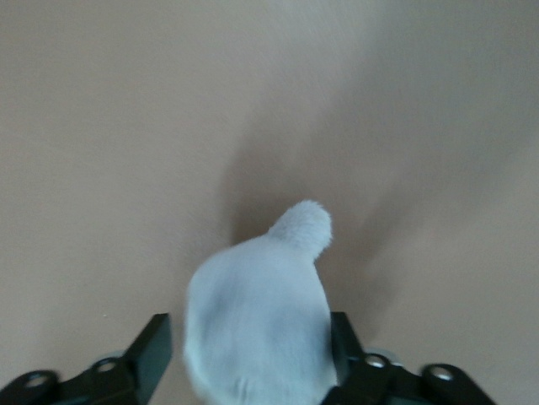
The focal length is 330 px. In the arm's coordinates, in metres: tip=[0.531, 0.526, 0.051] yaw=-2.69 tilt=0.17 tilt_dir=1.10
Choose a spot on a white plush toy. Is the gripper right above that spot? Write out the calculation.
White plush toy: at (262, 326)
Spot straight below the gripper: (250, 322)
Error right in the picture ≈ 0.010 m
Error up in the picture ≈ 0.014 m
Picture right, in the arm's axes = (cos(yaw), sin(yaw)) = (cos(-2.69), sin(-2.69)) = (-0.900, -0.436)
Picture up, in the arm's axes = (-sin(yaw), cos(yaw)) = (0.436, -0.900)
Move = error right × picture right + error up × picture up = 0.010 × (-0.900, -0.436) + 0.014 × (0.436, -0.900) = (-0.003, -0.017) m
New position = tip + move = (0.531, 0.526) + (-0.003, -0.017) = (0.528, 0.509) m
Length of the move = √((-0.003)² + (-0.017)²) = 0.017 m
Lined up (within 0.02 m)? 0.017 < 0.02, so yes
